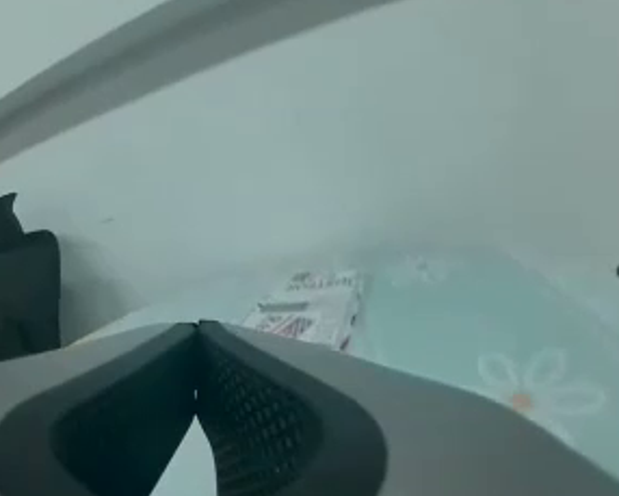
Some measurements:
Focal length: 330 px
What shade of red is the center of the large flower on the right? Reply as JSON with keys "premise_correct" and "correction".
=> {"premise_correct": false, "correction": "The flower's center is orange, not red."}
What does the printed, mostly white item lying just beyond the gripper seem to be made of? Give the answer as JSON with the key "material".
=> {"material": "paper or thin plastic"}
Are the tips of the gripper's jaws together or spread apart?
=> Together, closed at the tips
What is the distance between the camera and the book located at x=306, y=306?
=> 57.7 centimetres
